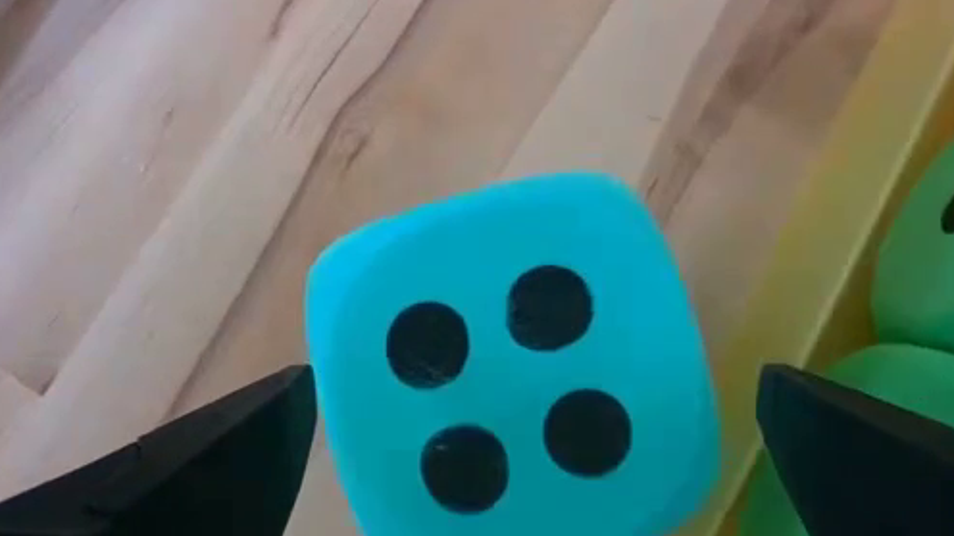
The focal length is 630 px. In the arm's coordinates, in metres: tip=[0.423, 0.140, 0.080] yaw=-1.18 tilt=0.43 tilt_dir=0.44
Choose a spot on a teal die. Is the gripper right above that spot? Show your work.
Teal die: pixel (508, 379)
Going straight down, the gripper lands at: (537, 380)
Error right in the image ≈ -0.005 m
Error up in the image ≈ 0.000 m
Image right, in the arm's axes = (cos(yaw), sin(yaw)) = (cos(-1.18), sin(-1.18)) = (0.381, -0.925)
Image up, in the arm's axes = (-sin(yaw), cos(yaw)) = (0.925, 0.381)
Move = error right · image right + error up · image up = -0.005 · (0.381, -0.925) + 0.000 · (0.925, 0.381) = (-0.002, 0.005) m
Goal = tip + move = (0.423, 0.140) + (-0.002, 0.005) = (0.421, 0.145) m
Length of the move = √((-0.002)² + 0.005²) = 0.005 m
Lined up (within 0.02 m)? 0.005 < 0.02, so yes
